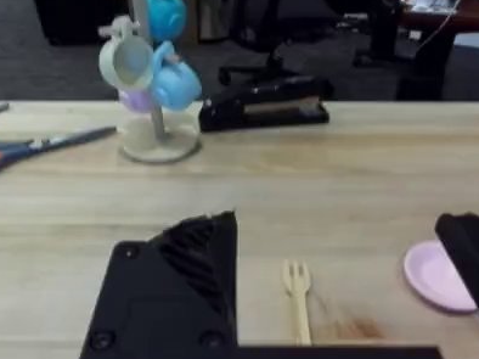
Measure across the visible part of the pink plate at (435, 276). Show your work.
Real size ≈ 7.3 cm
Opposite edges: (414, 245), (452, 312)
Size in the image = √((452 − 414)² + (312 − 245)²) = 77 px
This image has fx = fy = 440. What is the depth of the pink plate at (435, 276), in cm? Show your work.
Depth = focal length × real size / size in the image = 440 × 7.3 / 77 = 41.7 cm
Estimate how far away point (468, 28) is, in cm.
134.0
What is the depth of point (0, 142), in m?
0.566
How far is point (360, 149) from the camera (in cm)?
58.4
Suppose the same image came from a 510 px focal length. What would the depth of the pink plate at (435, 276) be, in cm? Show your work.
Depth = focal length × real size / size in the image = 510 × 7.3 / 77 = 48.4 cm
